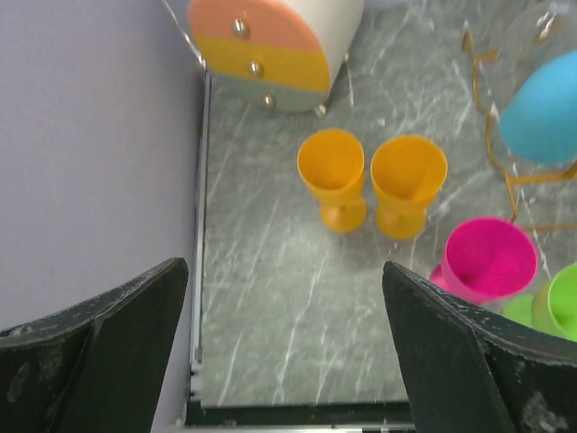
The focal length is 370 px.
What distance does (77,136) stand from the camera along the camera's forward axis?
42.0 centimetres

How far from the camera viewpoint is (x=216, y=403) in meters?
0.528

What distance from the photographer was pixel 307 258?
57.4 cm

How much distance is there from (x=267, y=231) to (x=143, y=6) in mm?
426

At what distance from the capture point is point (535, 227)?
512 mm

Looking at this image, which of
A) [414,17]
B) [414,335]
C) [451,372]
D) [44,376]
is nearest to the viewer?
[44,376]

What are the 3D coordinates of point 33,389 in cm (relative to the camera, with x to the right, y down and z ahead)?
(-4.7, 3.2, 6.6)

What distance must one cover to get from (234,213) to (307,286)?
182 millimetres

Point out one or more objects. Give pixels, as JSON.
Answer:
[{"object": "orange glasses", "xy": [332, 175]}]

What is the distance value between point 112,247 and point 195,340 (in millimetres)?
215

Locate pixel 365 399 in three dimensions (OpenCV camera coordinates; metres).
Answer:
(0.103, 0.245, 0.486)

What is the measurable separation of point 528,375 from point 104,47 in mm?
576

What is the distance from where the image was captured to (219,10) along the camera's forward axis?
1.620ft

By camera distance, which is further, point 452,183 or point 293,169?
point 293,169

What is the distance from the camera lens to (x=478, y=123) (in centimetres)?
58.8

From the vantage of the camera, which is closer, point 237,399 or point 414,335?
point 414,335

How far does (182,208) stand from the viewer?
0.639 meters

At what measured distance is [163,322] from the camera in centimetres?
12.4
